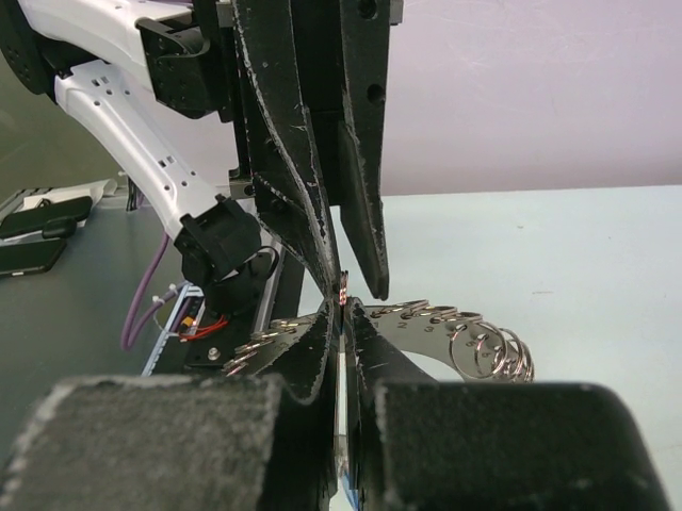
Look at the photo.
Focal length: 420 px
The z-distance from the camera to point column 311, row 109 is 18 centimeters.
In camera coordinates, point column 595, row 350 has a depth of 46 centimeters.
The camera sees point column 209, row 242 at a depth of 44 centimeters.
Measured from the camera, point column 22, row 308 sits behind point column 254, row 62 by 43 centimeters.
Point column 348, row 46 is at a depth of 17 centimeters.
